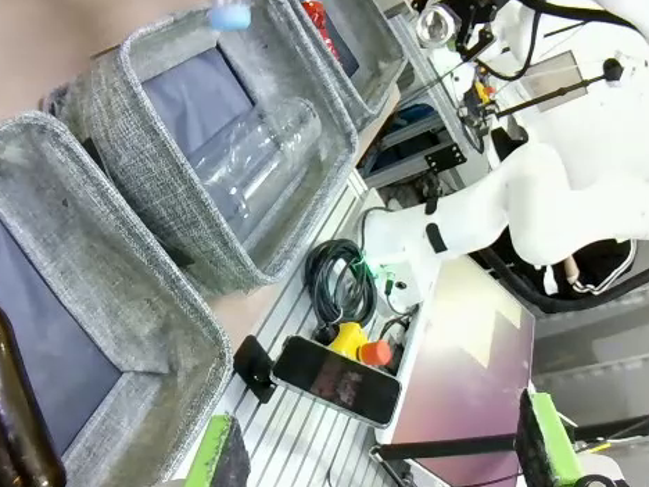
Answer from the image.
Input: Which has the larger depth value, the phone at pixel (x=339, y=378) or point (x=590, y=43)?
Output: point (x=590, y=43)
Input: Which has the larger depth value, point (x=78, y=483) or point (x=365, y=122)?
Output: point (x=365, y=122)
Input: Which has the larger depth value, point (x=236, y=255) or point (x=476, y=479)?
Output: point (x=476, y=479)
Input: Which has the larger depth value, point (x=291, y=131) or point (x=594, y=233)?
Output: point (x=594, y=233)
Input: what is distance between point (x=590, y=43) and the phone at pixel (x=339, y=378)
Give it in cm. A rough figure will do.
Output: 240
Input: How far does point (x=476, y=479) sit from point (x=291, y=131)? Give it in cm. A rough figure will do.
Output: 70
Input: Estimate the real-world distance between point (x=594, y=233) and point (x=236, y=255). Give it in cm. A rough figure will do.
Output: 58
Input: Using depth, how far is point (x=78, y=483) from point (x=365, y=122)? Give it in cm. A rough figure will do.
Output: 53
